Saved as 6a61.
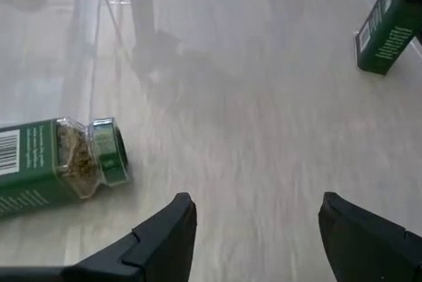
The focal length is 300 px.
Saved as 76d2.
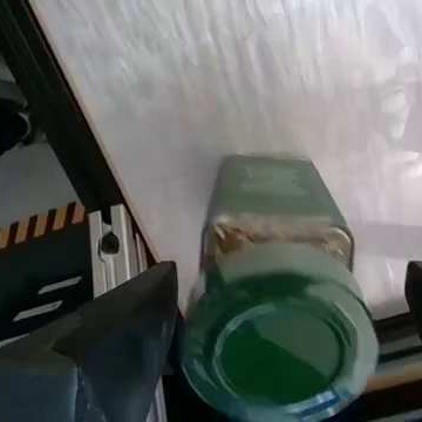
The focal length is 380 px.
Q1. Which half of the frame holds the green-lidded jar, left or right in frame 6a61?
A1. left

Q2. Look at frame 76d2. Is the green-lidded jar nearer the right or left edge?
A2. right

